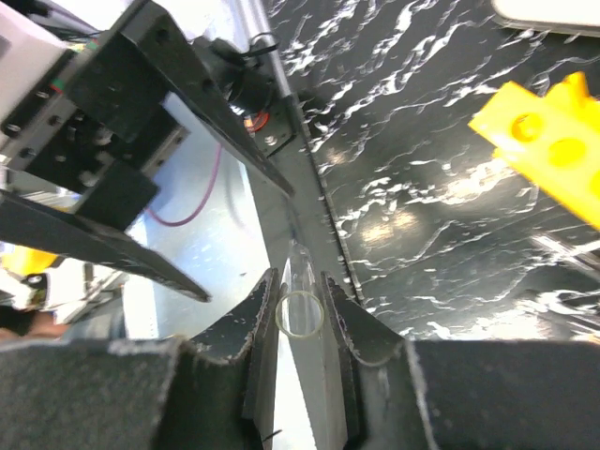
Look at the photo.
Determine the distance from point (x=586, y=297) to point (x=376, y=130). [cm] It comes to 26.8 cm.
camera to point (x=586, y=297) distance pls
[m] I'd say 0.296 m.
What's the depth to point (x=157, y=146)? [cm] The camera is 23.8 cm from point (x=157, y=146).
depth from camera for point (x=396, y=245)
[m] 0.410 m from the camera.
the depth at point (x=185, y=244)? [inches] It's 27.0 in away.
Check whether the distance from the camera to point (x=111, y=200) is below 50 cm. Yes
